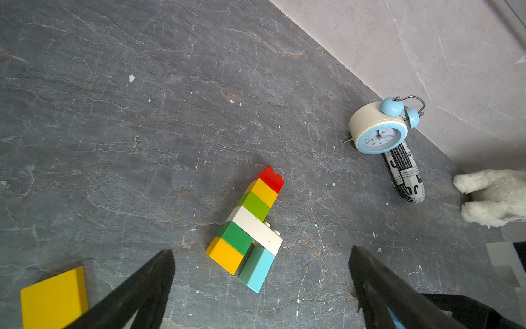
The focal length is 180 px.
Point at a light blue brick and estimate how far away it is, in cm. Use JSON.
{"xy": [257, 269], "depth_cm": 19.8}
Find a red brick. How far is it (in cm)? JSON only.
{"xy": [272, 179], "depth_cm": 23.9}
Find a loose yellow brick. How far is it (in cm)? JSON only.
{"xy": [54, 299], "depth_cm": 14.4}
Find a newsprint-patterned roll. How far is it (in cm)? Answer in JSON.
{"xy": [405, 173], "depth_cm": 36.9}
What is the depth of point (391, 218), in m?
0.358
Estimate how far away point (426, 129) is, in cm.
52.7
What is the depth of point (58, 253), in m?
0.163
